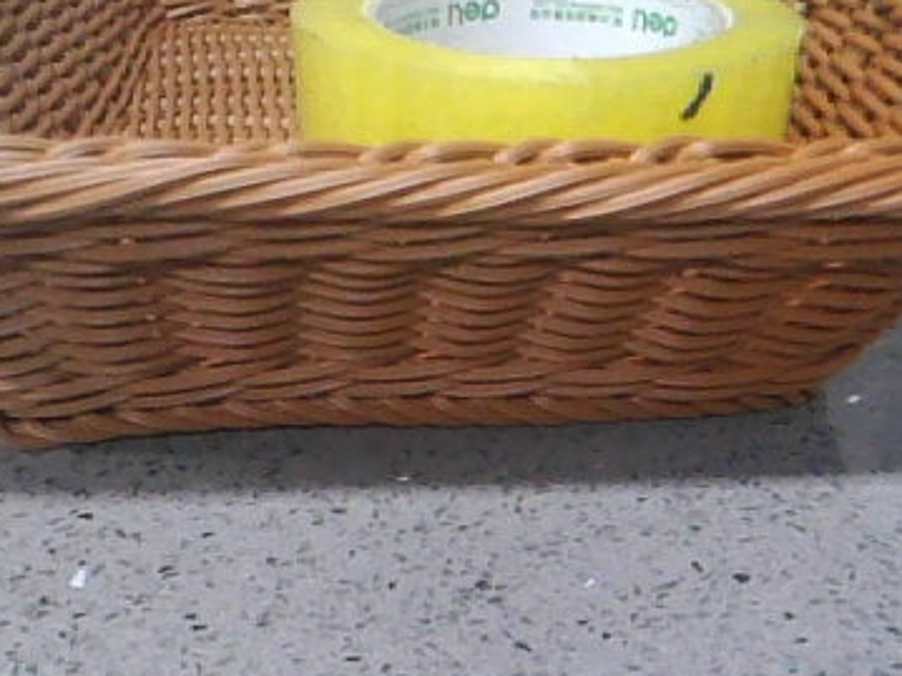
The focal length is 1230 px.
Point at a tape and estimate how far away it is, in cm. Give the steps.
Location: (513, 61)
Endpoints: (295, 51), (797, 47)
Apparent size = √((797 - 295)² + (51 - 47)²) = 502 px
Actual size ≈ 10.3 cm
Distance from the camera = focal length × actual size / apparent size = 1230 × 10.3 / 502 = 25.2 cm
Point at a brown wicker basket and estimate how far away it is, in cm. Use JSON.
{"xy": [33, 147], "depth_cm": 18.7}
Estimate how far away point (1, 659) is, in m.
0.194
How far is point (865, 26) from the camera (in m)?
0.292
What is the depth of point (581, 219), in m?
0.191
